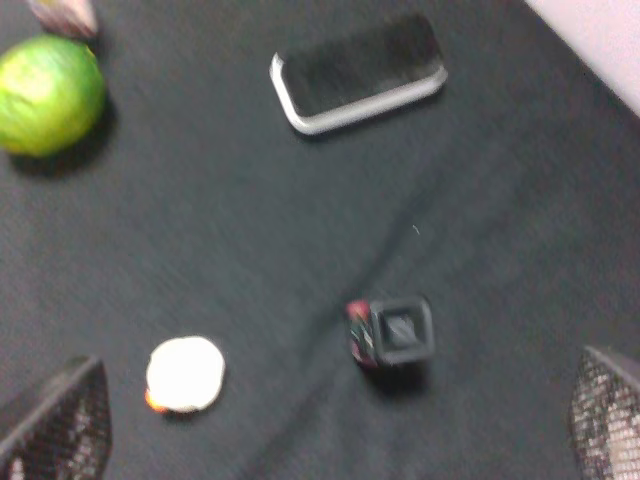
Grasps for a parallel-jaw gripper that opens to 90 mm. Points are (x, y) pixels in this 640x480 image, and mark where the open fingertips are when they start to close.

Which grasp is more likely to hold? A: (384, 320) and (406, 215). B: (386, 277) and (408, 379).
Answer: B

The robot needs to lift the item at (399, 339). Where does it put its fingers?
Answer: [[333, 329], [442, 334]]

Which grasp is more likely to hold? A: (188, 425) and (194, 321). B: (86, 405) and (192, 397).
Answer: A

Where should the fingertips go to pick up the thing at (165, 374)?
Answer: [[135, 372], [237, 372]]

